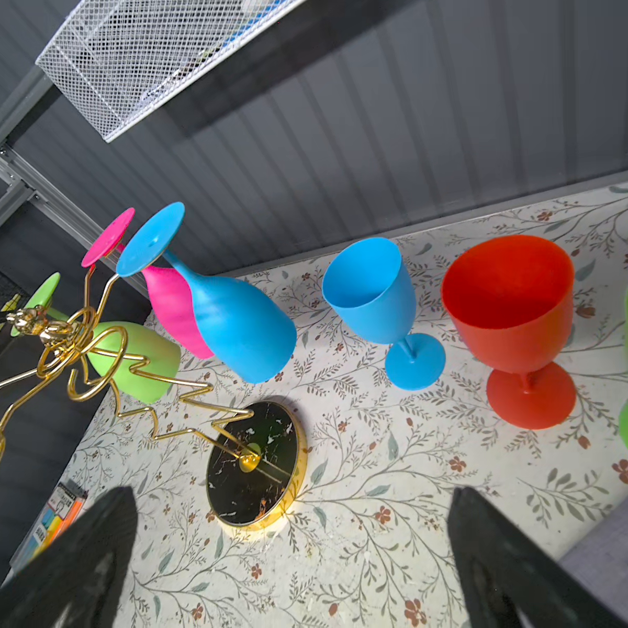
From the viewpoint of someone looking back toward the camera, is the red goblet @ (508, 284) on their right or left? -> left
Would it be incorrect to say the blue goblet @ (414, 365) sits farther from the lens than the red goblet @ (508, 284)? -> no
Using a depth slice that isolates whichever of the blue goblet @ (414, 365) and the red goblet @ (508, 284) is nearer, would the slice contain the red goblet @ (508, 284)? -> yes
